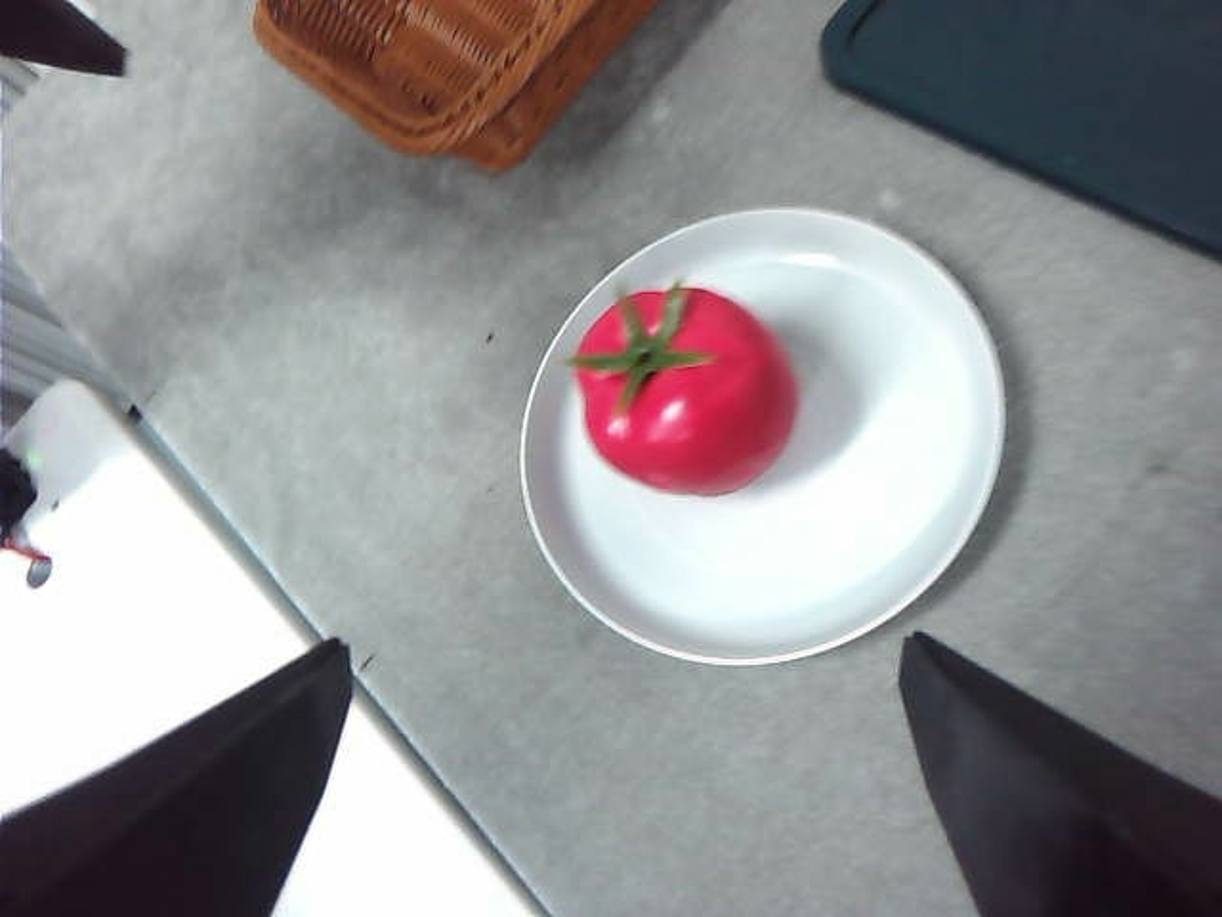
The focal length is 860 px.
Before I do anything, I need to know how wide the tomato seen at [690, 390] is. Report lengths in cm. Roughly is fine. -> 8 cm
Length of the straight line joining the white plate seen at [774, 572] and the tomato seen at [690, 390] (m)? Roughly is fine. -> 0.08 m
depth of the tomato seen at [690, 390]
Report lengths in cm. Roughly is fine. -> 29 cm
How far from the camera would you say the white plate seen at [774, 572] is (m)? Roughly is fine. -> 0.32 m
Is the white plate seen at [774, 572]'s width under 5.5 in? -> no
